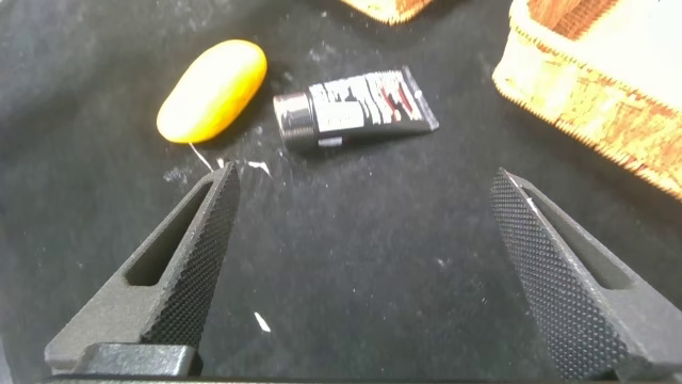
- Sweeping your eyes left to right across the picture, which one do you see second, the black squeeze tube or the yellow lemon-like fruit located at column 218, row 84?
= the black squeeze tube
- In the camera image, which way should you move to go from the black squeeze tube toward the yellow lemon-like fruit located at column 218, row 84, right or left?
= left
